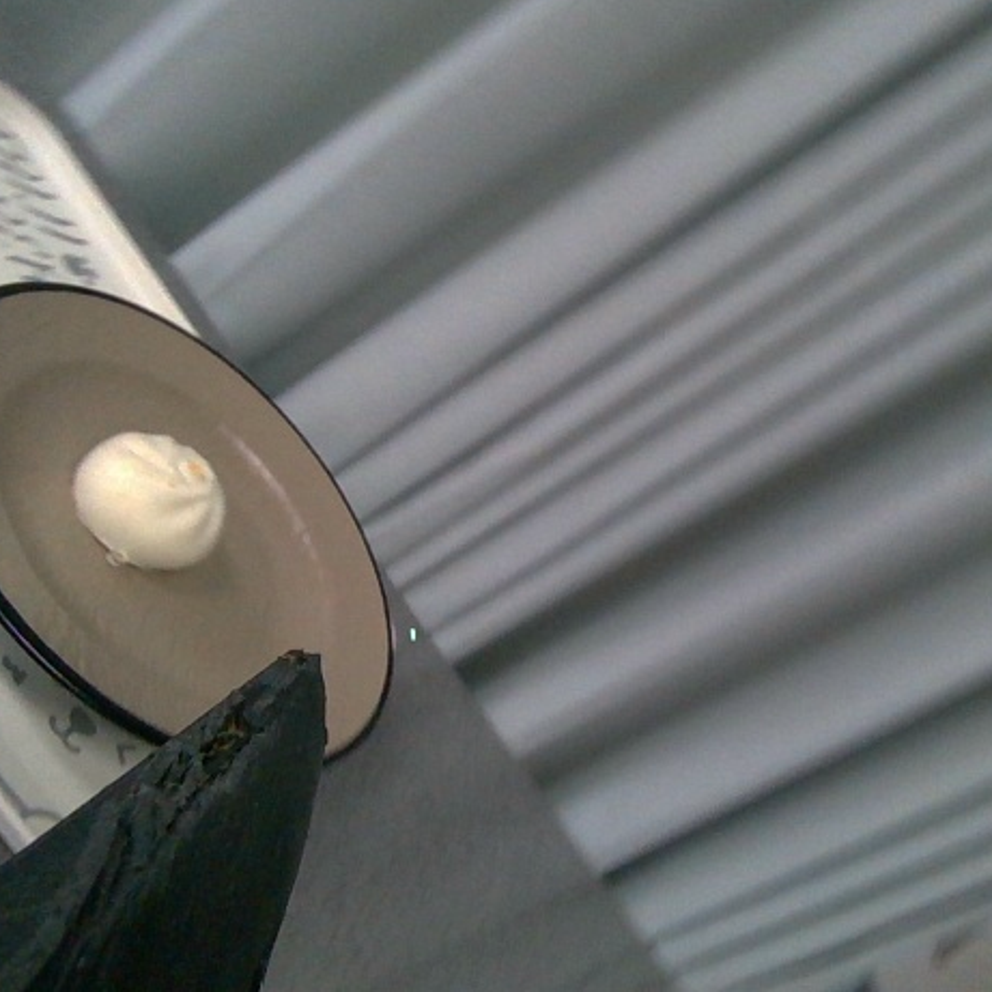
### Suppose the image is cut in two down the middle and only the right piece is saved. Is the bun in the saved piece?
no

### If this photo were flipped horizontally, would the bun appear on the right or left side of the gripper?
right

